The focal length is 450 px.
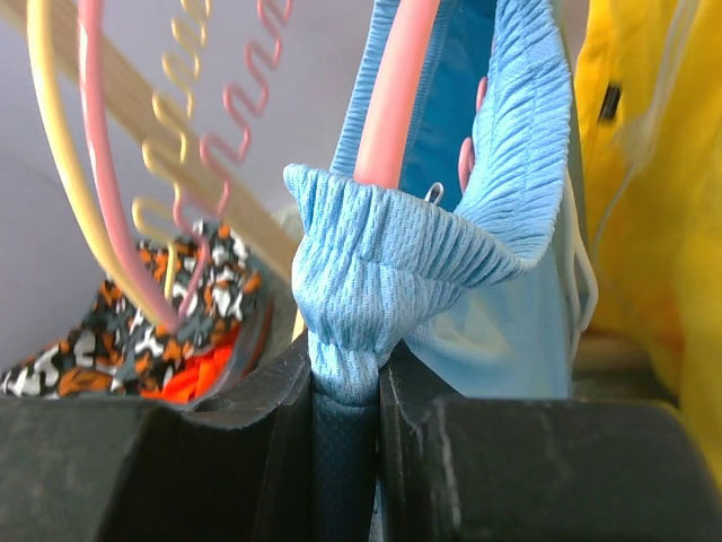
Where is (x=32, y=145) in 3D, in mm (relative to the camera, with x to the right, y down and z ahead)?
(-566, -207, 734)

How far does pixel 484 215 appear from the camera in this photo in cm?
14.7

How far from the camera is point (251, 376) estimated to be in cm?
9.1

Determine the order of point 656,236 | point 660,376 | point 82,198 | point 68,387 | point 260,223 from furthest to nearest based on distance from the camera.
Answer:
point 68,387, point 260,223, point 660,376, point 656,236, point 82,198

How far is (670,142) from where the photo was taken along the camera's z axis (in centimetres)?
27.7

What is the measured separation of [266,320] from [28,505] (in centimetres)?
62.2

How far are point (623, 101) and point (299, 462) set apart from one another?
1.611ft

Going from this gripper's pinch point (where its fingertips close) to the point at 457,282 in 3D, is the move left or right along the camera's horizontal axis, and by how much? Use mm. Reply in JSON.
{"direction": "right", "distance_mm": 27}

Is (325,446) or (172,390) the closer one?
(325,446)

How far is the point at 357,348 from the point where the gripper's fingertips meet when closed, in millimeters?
54

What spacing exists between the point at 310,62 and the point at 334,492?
57.4cm

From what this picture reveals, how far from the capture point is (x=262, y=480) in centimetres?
5.6

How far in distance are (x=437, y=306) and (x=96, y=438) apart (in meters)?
0.08

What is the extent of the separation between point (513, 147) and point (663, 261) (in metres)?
0.25

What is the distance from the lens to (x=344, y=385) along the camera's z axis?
92mm

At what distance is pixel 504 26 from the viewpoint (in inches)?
6.26

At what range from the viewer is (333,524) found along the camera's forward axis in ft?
0.32

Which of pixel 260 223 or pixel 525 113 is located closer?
pixel 525 113

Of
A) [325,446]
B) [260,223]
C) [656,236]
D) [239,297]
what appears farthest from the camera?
[239,297]

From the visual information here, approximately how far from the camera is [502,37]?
0.16 metres

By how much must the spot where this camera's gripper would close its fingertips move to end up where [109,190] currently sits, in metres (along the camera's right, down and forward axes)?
(-0.118, -0.056, 0.060)

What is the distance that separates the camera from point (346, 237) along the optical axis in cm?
9.7

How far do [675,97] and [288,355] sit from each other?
0.28 metres

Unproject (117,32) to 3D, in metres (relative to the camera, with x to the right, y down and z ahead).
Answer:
(-0.315, -0.295, 0.547)

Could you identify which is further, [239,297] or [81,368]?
[81,368]

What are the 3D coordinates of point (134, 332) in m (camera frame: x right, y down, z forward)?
(-0.346, 0.094, 0.648)

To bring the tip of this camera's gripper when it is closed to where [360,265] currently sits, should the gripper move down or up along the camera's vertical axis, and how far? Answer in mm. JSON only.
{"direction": "up", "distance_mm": 19}
